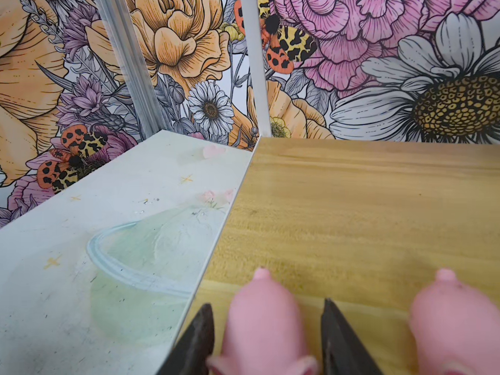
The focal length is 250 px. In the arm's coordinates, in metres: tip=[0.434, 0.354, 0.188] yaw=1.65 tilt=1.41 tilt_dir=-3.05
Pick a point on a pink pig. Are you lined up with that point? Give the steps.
Pink pig: at (265, 355)
Going straight down, the gripper lands at: (264, 316)
Offset right in the picture ≈ 0.001 m
Offset up in the picture ≈ -0.014 m
Picture right, in the arm's axes = (cos(yaw), sin(yaw)) = (cos(1.65), sin(1.65)) = (-0.079, 0.997)
Picture up, in the arm's axes = (-sin(yaw), cos(yaw)) = (-0.997, -0.079)
Move = offset right × picture right + offset up × picture up = 0.001 × (-0.079, 0.997) + (-0.014) × (-0.997, -0.079) = (0.014, 0.002) m
New position = tip + move = (0.434, 0.354) + (0.014, 0.002) = (0.448, 0.356) m
Length of the move = √(0.014² + 0.002²) = 0.014 m
Lined up (within 0.02 m)? 0.014 < 0.02, so yes
